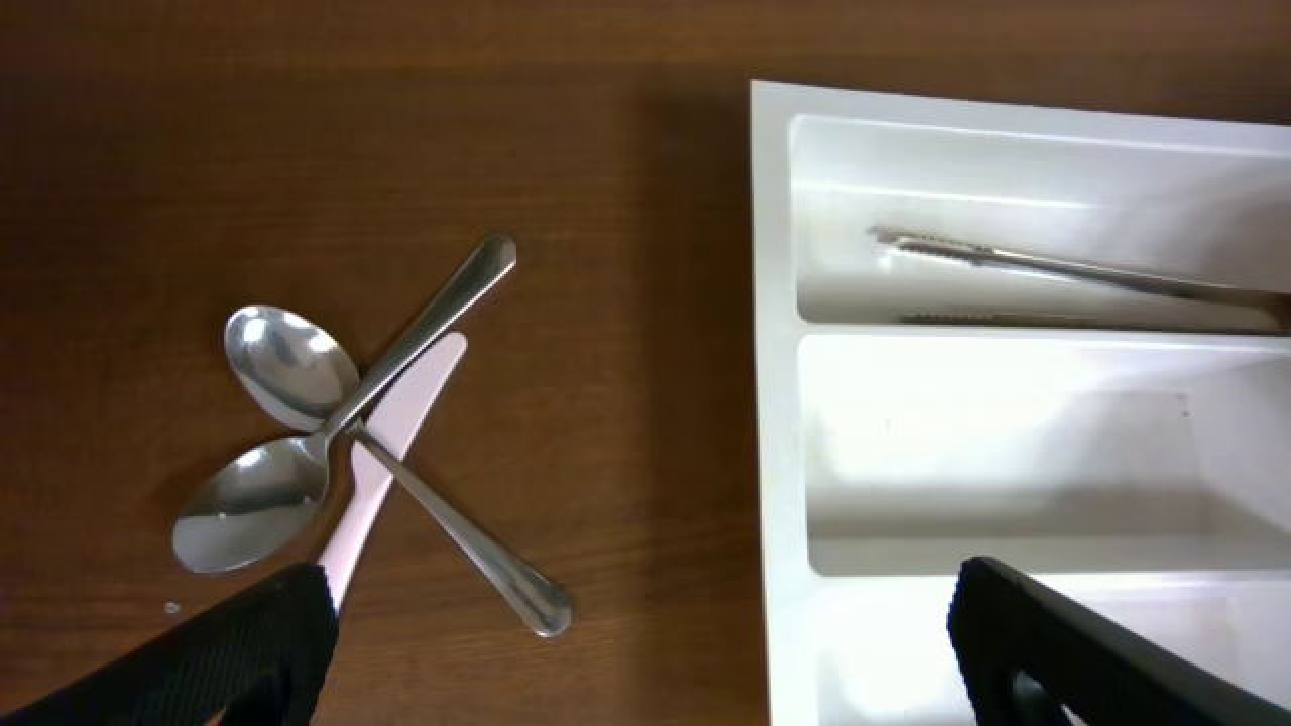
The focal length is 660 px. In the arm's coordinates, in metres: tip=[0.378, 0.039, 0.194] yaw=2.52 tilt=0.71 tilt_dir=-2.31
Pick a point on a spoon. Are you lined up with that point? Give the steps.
Spoon: pixel (257, 503)
Spot straight below the gripper: (601, 552)
Error right in the image: about -0.142 m
Error up in the image: about 0.019 m
Image right, in the arm's axes = (cos(yaw), sin(yaw)) = (cos(2.52), sin(2.52)) = (-0.813, 0.582)
Image up, in the arm's axes = (-sin(yaw), cos(yaw)) = (-0.582, -0.813)
Move = error right * image right + error up * image up = -0.142 * (-0.813, 0.582) + 0.019 * (-0.582, -0.813) = (0.104, -0.098) m
Target = tip + move = (0.378, 0.039) + (0.104, -0.098) = (0.482, -0.059) m
Distance to move = sqrt(0.104^2 + (-0.098)^2) = 0.143 m
Lined up (within 0.02 m)? 0.143 >= 0.02, so no
